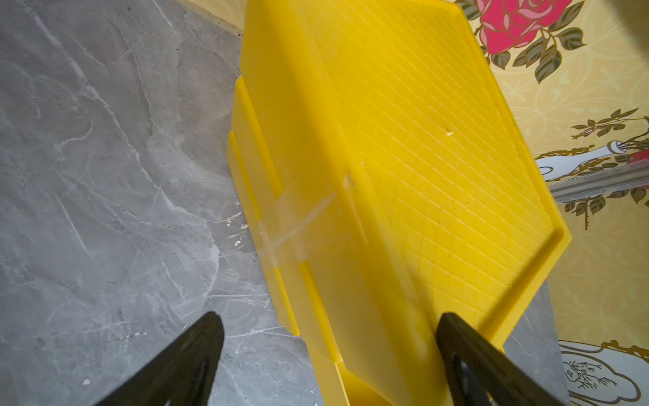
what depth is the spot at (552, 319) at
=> around 0.541 meters
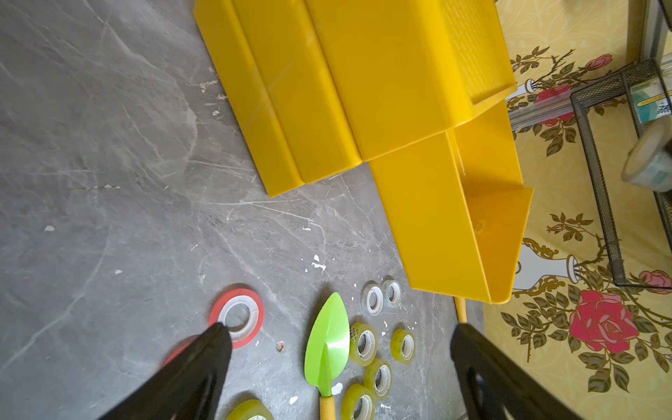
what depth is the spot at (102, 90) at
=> around 0.198 meters
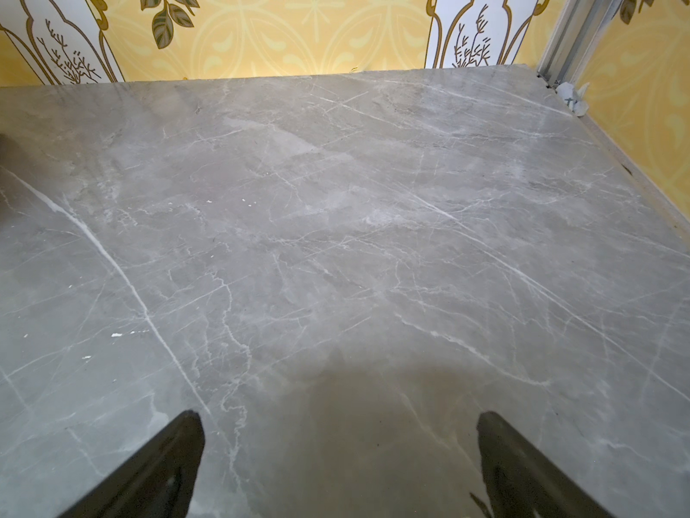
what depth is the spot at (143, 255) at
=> around 0.208 meters
